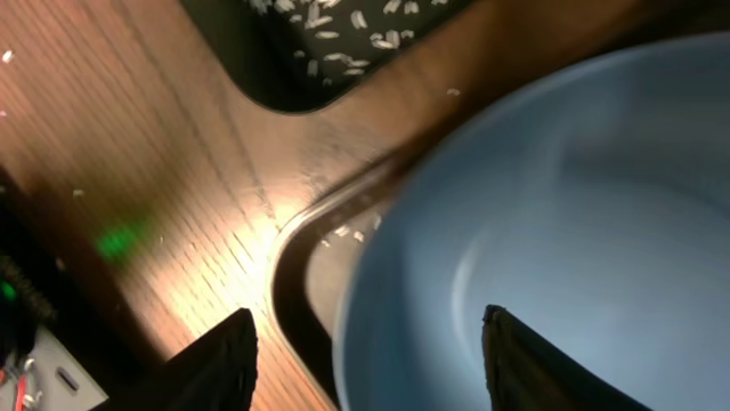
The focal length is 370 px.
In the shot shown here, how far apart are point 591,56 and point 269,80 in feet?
0.40

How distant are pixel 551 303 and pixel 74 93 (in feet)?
0.78

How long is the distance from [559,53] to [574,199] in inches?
2.17

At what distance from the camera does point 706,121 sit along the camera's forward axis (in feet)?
0.41

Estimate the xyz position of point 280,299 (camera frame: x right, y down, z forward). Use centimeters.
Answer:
(-4.0, 4.7, 18.1)

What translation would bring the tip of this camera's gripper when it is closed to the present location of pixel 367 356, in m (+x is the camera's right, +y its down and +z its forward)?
(0.003, 0.027, 0.054)

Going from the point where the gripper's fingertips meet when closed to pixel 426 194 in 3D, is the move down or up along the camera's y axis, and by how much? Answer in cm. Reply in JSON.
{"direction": "up", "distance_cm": 3.8}

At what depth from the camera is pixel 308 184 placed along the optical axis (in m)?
0.16

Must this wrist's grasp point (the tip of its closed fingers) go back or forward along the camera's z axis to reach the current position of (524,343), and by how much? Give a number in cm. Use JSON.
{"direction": "back", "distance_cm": 2.6}

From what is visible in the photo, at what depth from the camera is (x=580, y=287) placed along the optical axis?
15.3 centimetres

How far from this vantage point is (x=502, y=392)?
7.2cm

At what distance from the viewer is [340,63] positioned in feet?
0.48

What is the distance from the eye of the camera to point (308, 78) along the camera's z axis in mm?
151

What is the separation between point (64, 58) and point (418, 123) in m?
0.17

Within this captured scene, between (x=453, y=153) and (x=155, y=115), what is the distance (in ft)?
0.44

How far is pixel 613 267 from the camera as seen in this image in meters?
0.15

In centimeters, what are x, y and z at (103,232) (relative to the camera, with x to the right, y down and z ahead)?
(-13.5, 1.5, 19.2)

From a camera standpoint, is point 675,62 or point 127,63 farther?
point 127,63

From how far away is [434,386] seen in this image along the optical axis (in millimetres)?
164

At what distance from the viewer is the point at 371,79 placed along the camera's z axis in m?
0.15

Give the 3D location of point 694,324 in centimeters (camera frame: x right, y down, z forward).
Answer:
(13.5, 4.9, 14.9)

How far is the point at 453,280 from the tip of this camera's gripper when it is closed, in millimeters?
75

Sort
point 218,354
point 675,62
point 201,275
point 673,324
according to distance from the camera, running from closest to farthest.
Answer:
point 218,354 < point 675,62 < point 673,324 < point 201,275

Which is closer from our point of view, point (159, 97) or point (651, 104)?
point (651, 104)

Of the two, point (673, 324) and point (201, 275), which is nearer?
point (673, 324)

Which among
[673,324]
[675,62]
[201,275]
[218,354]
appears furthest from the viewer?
[201,275]

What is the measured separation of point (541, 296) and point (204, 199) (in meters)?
0.16
